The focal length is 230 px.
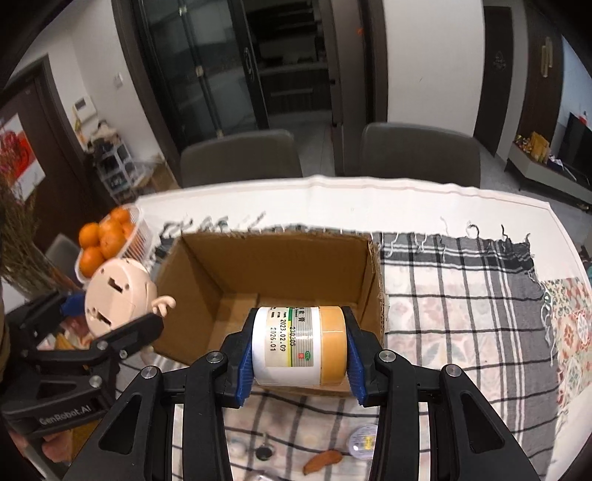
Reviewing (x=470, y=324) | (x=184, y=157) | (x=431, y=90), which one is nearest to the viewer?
(x=470, y=324)

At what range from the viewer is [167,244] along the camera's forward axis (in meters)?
0.48

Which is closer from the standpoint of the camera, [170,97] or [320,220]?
[320,220]

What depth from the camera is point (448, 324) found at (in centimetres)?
28.5

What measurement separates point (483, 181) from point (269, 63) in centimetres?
309.8

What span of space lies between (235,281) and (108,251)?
0.32 m

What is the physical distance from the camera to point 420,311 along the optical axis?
309 millimetres

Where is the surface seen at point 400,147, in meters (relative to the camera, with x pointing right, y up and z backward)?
(0.263, 0.280, -0.509)

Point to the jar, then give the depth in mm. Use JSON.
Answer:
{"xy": [300, 346], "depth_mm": 85}

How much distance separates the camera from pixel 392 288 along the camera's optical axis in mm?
341

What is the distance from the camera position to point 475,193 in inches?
17.80

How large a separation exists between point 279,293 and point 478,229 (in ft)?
1.44

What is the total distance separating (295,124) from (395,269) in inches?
112.82

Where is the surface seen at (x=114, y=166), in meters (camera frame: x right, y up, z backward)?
(-1.421, 0.682, -1.226)

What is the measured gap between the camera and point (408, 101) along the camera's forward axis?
0.94 m

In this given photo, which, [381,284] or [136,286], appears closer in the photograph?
[136,286]

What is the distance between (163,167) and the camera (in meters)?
1.45

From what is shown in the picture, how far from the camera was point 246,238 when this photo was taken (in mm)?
241
